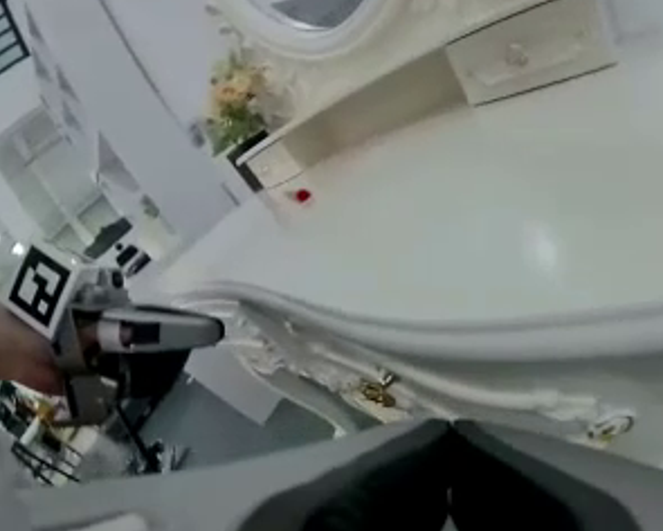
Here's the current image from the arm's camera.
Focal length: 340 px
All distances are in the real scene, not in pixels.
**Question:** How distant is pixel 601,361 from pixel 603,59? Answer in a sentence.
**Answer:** The estimated distance from pixel 601,361 to pixel 603,59 is 12.0in.

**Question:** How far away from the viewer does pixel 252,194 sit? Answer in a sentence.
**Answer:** From where the picture was taken, pixel 252,194 is about 36.6in away.

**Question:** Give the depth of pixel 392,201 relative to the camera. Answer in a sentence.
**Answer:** Along the camera's viewing axis, pixel 392,201 is 10.3in out.

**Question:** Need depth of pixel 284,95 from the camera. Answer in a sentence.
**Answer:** In this image, the depth of pixel 284,95 is roughly 27.7in.

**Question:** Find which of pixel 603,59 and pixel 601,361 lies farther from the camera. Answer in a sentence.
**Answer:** In terms of distance to the camera, between pixel 603,59 and pixel 601,361 the larger belongs to pixel 603,59.

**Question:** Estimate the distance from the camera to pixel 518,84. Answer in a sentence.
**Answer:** Along the camera's viewing axis, pixel 518,84 is 11.1in out.

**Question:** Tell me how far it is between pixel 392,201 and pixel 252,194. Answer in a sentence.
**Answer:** Between pixel 392,201 and pixel 252,194, the distance is 28.7in.

